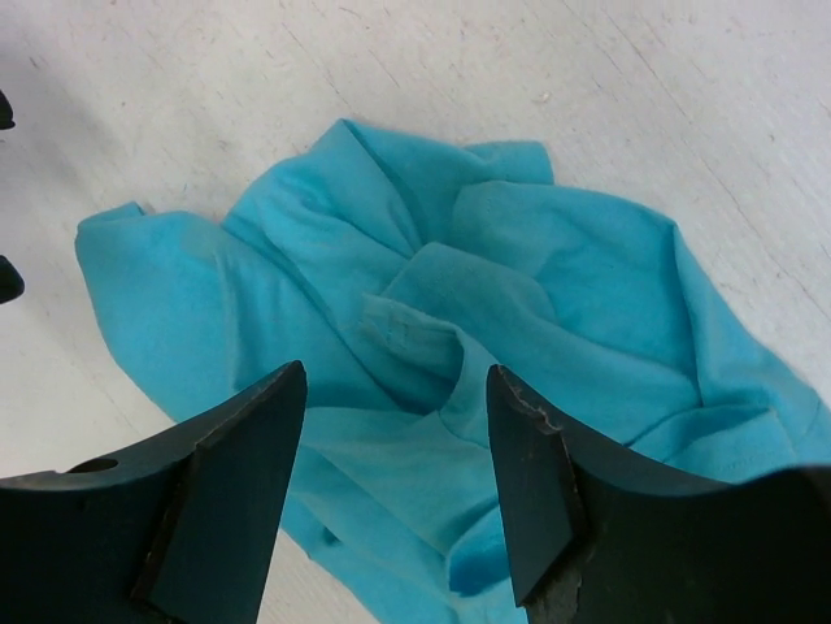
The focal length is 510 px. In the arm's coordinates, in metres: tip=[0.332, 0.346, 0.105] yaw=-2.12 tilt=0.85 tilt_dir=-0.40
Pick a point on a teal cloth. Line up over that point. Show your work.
Teal cloth: at (403, 263)
Spot straight below the gripper: (416, 359)
Error right in the picture ≈ -0.008 m
Error up in the picture ≈ 0.035 m
Picture right, in the arm's axes = (cos(yaw), sin(yaw)) = (cos(-2.12), sin(-2.12)) = (-0.522, -0.853)
Picture up, in the arm's axes = (-sin(yaw), cos(yaw)) = (0.853, -0.522)
Move = error right × picture right + error up × picture up = -0.008 × (-0.522, -0.853) + 0.035 × (0.853, -0.522) = (0.034, -0.011) m
New position = tip + move = (0.332, 0.346) + (0.034, -0.011) = (0.366, 0.335) m
Length of the move = √(0.034² + (-0.011)²) = 0.036 m
Lined up to begin with (within 0.02 m)? 0.036 ≥ 0.02, so no
